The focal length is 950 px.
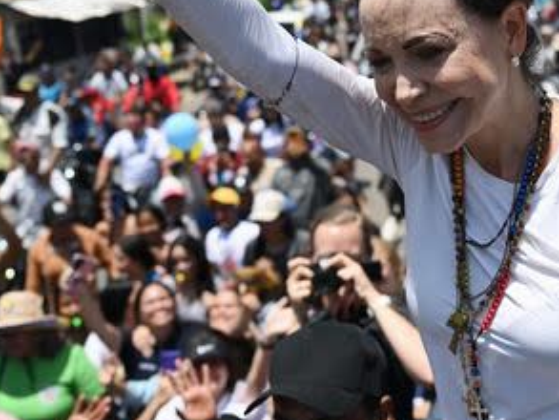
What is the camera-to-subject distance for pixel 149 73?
15.3m

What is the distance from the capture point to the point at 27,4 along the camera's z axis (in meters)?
22.1

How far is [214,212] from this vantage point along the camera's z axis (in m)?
7.27

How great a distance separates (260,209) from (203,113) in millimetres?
5627

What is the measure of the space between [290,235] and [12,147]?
451 centimetres

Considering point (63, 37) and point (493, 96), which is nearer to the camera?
point (493, 96)

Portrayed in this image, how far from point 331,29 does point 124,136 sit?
16.7 m

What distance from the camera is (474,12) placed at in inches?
56.4

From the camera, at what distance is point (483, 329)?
5.09 feet

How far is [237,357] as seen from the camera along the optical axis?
4569 mm

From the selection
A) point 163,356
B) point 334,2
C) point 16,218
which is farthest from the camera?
point 334,2

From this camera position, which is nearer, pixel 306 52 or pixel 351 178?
pixel 306 52

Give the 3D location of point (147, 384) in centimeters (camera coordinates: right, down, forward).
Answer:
(-67, 90, 511)

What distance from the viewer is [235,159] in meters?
9.14

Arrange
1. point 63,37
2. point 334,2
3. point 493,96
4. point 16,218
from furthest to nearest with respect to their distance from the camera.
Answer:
point 334,2, point 63,37, point 16,218, point 493,96

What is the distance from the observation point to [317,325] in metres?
2.30

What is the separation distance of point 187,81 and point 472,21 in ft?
79.3

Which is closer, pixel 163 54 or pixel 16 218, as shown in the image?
pixel 16 218

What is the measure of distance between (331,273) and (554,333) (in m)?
1.24

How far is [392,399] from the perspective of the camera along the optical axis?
7.76ft

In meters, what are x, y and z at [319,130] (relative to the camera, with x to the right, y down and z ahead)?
(0.07, -0.15, 1.74)

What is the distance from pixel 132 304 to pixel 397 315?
3.60 m

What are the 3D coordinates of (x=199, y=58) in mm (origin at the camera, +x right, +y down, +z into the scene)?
(-2060, -3970, 24955)
